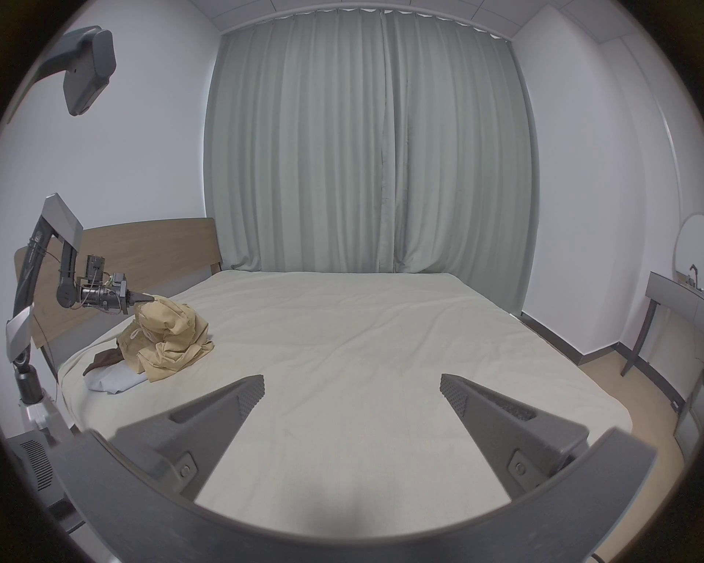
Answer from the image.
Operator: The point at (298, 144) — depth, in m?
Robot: About 1.22 m
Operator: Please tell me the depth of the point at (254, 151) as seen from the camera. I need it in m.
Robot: About 1.21 m
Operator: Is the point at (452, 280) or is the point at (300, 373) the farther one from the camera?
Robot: The point at (452, 280)
